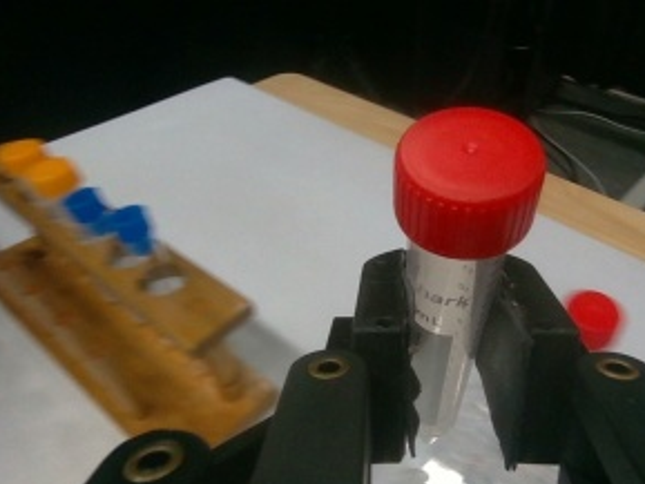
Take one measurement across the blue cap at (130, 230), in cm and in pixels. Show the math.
True span ~ 2.3 cm
Edge pixels: (125, 206), (137, 256)
Span in pixels = sqrt((137 - 125)**2 + (256 - 206)**2) = 51 px
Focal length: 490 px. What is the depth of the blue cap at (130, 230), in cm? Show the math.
Distance from the camera = focal length * true span / span in pixels = 490 * 2.3 / 51 = 22.1 cm
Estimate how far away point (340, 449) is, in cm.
5.3
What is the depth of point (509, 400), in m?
0.079
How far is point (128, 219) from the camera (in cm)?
21.1
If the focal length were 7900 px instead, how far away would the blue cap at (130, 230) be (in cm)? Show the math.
Distance from the camera = focal length * true span / span in pixels = 7900 * 2.3 / 51 = 356.3 cm
